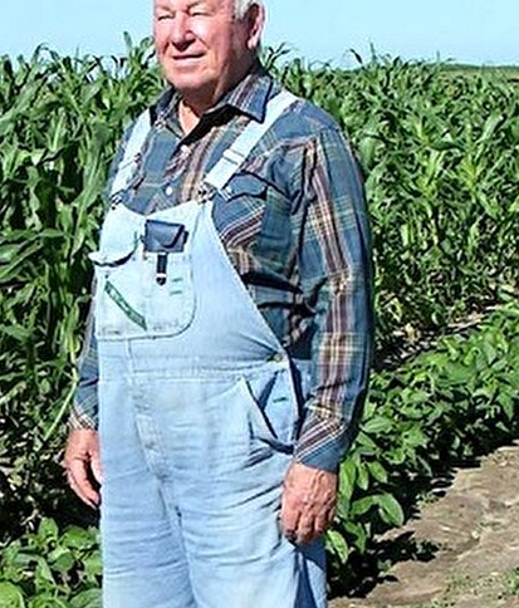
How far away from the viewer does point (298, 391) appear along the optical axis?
344 centimetres

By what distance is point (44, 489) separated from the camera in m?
6.47

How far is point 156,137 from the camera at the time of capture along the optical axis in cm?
350

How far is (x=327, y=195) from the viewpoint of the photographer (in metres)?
3.33

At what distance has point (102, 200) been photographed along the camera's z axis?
6.74 metres

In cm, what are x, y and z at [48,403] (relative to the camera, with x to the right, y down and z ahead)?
(-79, 37, 633)

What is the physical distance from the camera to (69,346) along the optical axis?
6282 mm

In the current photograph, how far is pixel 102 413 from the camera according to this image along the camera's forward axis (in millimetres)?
3551

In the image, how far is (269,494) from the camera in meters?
3.39

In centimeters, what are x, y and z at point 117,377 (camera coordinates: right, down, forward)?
(-29, 15, 347)

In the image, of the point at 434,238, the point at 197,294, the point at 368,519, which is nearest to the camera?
the point at 197,294

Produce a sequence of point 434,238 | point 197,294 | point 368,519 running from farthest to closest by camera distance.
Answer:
point 434,238 → point 368,519 → point 197,294

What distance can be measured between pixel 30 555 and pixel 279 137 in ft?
6.66

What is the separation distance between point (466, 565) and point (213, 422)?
3227mm

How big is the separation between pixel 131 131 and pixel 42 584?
1.59 meters

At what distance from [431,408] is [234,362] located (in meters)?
4.23

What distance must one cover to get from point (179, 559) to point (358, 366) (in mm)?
594

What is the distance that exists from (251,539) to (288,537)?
73mm

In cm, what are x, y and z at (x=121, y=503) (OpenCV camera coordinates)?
(-29, 42, 357)

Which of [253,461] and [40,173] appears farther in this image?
[40,173]

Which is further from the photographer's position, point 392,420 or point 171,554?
point 392,420

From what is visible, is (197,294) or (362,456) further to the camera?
(362,456)

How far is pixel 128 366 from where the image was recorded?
3.42 m
